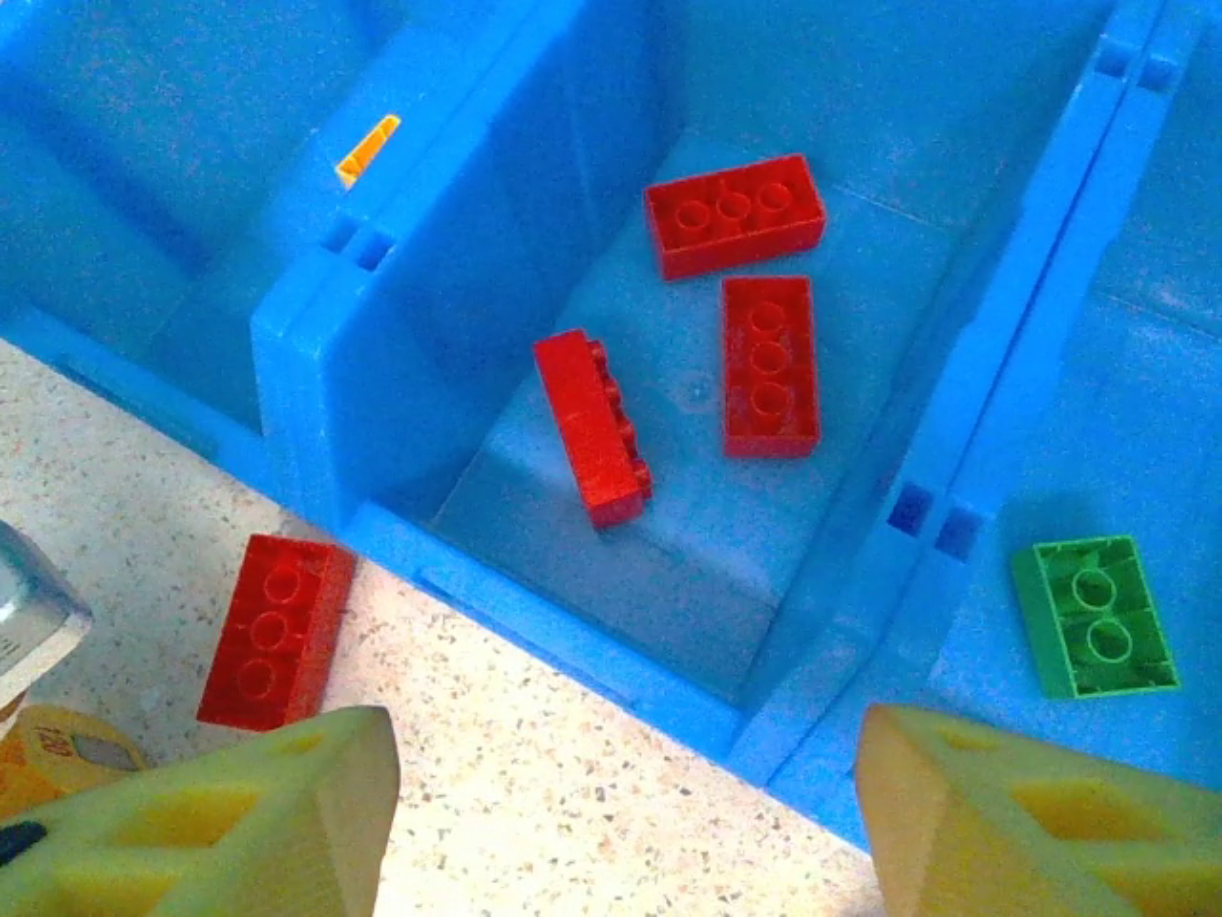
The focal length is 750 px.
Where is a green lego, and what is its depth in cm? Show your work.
Location: (1093, 612)
Edges: (1074, 538), (1111, 696)
Apparent size = √((1111 − 1074)² + (696 − 538)²) = 162 px
Real size ≈ 4.9 cm
Depth = focal length × real size / apparent size = 750 × 4.9 / 162 = 22.7 cm
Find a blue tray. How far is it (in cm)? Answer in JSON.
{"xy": [575, 633], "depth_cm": 21.1}
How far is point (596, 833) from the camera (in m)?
0.24
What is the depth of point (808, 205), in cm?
28.8
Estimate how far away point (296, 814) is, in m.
0.07
